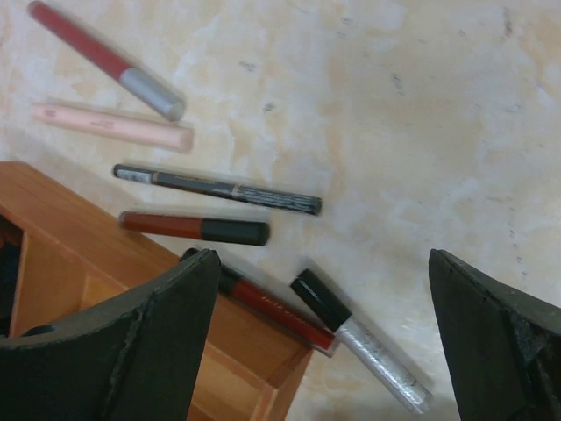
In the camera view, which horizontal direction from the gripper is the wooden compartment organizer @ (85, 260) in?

Left

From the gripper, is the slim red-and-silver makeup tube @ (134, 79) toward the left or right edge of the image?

Left

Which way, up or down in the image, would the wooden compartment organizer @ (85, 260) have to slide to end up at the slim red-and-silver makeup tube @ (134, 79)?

Up

